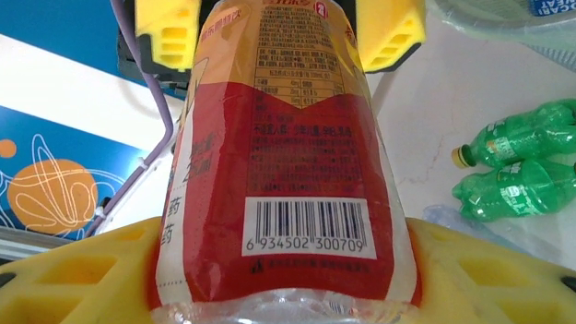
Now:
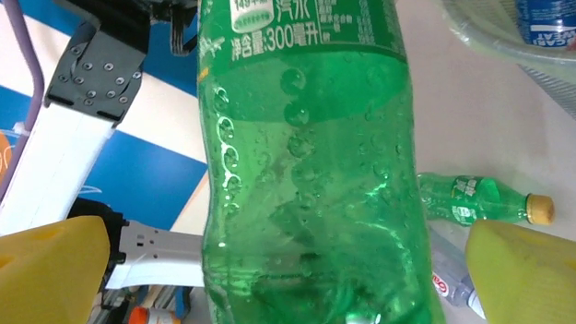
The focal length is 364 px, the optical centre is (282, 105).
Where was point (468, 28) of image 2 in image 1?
[454, 15]
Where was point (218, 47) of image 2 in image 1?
moved
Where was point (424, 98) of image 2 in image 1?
[466, 97]
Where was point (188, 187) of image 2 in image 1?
hidden
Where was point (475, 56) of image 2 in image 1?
[512, 47]
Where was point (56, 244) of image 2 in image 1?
on the gripper
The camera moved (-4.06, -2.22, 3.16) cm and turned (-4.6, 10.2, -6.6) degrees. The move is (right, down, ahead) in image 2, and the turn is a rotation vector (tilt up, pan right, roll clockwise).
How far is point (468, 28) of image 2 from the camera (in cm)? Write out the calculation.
In image 1: (454, 15)
Lens distortion: small
Corrected for the turn = (454, 15) rotated by (4.6, -10.2, 6.6) degrees = (393, 6)
Shift in x = 393 − 468 = -75 px
Pixels from centre = 393 − 282 = 111 px
Depth = (focal length × move right − pixels from centre × move ahead) ÷ shift = (364 × (-4.06) − 111 × 3.16) ÷ (-75) = (-1477.84 − 350.76) ÷ (-75) = -1828.6 ÷ (-75) = 24.4 cm
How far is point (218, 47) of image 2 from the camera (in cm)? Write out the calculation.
In image 1: it moved, so can't triangulate
Estimated depth ≈ 9.2 cm
